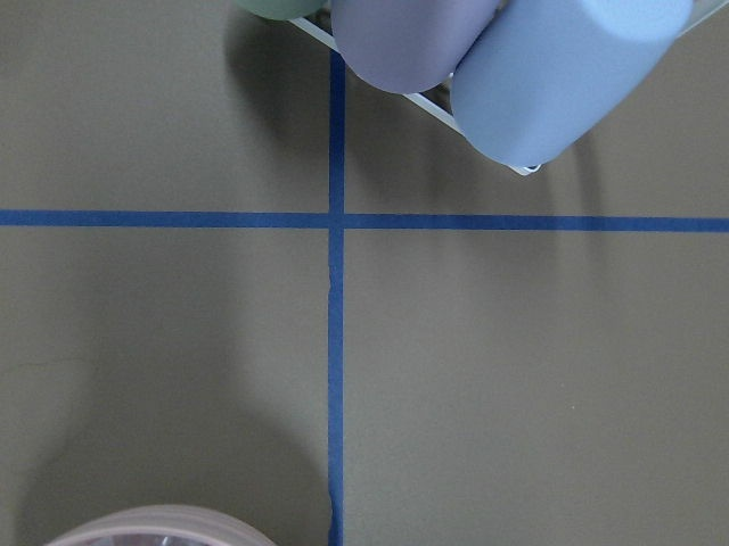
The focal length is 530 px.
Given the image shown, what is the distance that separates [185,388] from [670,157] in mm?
368

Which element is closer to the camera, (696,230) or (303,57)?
(303,57)

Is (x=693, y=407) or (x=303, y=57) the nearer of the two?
(x=303, y=57)

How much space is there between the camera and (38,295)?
1.099 ft

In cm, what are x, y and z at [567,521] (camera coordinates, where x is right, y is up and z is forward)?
(14.0, -17.4, 36.6)

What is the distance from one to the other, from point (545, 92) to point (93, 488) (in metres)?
0.35

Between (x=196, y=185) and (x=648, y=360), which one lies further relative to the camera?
(x=648, y=360)

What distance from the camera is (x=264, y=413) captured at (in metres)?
0.35

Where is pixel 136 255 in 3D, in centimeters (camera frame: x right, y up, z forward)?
(-14.8, 1.0, 34.0)

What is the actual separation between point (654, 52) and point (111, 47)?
1.023 feet

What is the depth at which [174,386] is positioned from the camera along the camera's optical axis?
0.34m

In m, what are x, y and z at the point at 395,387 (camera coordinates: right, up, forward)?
(0.020, -0.078, 0.355)

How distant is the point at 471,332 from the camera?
0.36 m

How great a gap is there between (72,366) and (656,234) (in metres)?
0.40

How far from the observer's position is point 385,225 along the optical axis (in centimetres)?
35.4

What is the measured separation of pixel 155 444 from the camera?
1.122 ft

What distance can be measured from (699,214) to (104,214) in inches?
15.99

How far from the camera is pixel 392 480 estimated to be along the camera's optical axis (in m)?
0.35

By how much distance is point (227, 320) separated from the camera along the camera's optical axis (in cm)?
34.5

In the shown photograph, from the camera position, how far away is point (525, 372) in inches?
14.27

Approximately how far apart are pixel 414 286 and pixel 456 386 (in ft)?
0.24
